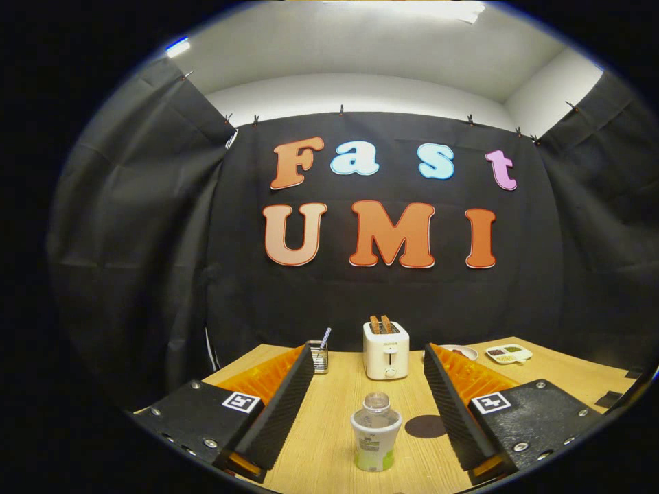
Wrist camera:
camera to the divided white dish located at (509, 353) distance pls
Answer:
19.5 in
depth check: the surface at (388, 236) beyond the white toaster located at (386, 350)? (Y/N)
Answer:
Y
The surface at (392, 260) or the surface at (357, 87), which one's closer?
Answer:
the surface at (392, 260)
